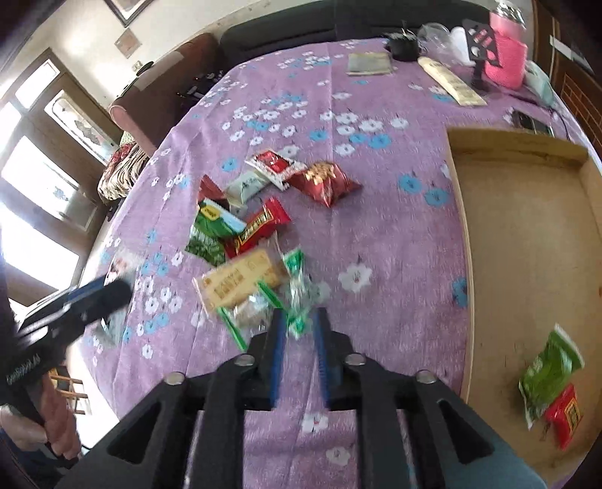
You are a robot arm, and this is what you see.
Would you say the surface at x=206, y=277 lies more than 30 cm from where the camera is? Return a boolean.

false

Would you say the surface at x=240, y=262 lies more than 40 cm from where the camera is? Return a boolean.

false

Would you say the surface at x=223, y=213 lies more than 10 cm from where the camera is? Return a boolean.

true

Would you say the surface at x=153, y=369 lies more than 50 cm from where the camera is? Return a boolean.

false

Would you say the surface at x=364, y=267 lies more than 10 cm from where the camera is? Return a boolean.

true

